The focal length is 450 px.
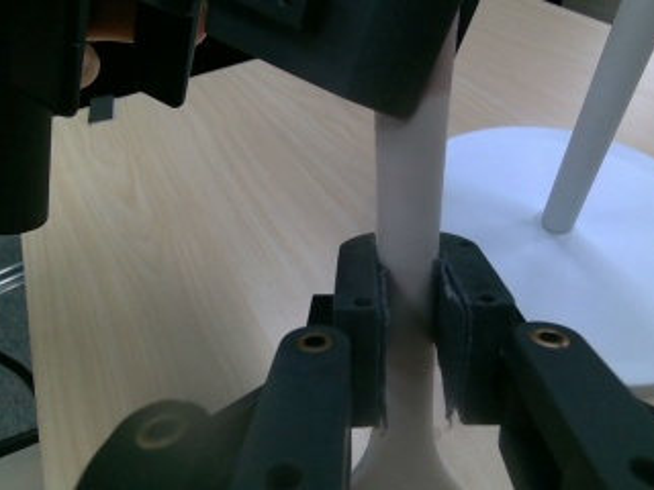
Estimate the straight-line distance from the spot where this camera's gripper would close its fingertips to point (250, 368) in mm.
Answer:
136

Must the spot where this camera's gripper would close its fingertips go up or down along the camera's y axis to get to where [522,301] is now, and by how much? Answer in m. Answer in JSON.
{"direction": "down", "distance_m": 0.022}

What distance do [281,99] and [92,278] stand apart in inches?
8.95

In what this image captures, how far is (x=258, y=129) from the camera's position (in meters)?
0.379

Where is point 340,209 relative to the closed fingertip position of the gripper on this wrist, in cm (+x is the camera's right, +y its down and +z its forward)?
(-0.9, -3.0, 18.7)

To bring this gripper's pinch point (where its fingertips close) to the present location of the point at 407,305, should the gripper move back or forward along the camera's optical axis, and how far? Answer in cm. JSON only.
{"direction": "back", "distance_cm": 1.9}

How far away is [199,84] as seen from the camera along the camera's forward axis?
0.450 meters

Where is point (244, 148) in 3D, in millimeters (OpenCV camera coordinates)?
(-65, -78, 362)

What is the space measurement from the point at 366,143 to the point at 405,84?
29.5cm

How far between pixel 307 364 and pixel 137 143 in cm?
36.9

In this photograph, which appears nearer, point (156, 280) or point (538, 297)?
point (538, 297)

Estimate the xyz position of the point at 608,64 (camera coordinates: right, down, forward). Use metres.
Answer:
(0.122, -0.079, 0.182)

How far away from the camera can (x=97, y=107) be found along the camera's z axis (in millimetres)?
439

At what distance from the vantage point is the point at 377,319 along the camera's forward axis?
72 millimetres

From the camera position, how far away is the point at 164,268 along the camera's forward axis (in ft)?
0.907

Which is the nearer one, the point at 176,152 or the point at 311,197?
the point at 311,197

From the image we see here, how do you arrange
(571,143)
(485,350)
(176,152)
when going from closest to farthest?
(485,350), (571,143), (176,152)

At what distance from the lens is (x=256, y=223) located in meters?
0.297

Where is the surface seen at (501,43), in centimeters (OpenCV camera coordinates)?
(18.5, -21.4, 45.4)

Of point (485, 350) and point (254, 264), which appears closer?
point (485, 350)

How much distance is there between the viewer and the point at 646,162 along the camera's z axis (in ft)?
0.932

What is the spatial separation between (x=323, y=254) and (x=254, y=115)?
0.184 metres

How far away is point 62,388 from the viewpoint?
0.741 ft

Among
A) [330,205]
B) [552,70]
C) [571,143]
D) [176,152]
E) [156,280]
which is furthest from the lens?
[552,70]

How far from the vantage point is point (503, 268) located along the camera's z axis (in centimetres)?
23.6

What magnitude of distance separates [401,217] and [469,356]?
28mm

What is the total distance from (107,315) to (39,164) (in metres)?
0.106
